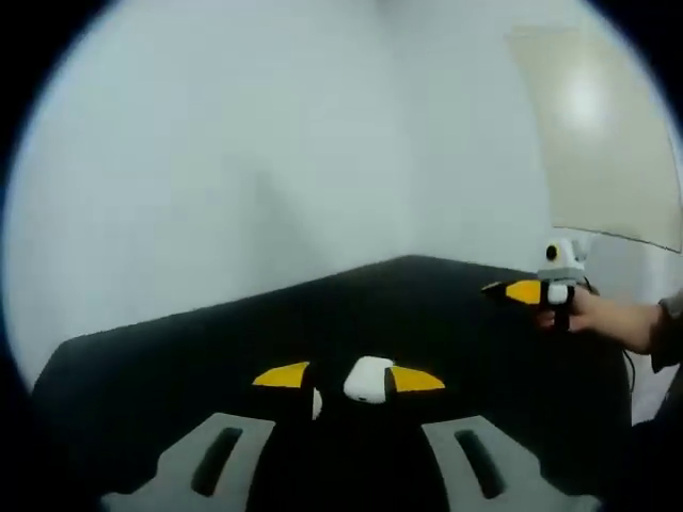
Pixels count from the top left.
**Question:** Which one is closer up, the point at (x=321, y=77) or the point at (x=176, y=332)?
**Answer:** The point at (x=176, y=332).

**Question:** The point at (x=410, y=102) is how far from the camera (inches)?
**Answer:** ~27.1 inches.

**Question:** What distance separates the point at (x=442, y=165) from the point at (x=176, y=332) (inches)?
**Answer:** ~34.1 inches.

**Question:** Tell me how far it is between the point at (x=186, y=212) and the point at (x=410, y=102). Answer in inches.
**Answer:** ~32.7 inches.

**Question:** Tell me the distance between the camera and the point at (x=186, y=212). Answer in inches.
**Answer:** ~14.9 inches.

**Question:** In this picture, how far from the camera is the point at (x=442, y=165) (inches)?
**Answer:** ~27.0 inches.

